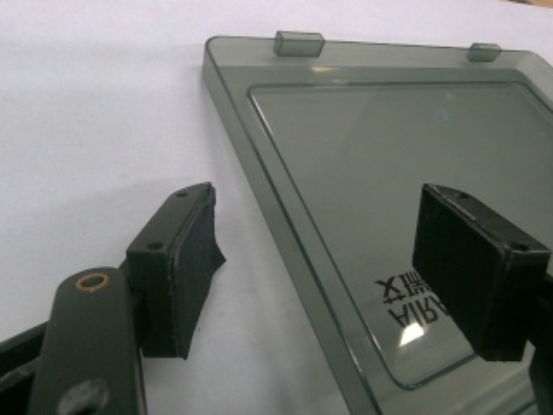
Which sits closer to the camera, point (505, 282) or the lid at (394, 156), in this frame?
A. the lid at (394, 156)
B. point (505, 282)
B. point (505, 282)
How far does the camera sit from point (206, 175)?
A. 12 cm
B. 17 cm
A. 12 cm
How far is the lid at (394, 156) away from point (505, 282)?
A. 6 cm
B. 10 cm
B. 10 cm
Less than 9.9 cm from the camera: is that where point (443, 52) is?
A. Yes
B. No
B. No
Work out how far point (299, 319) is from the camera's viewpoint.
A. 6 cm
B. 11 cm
B. 11 cm
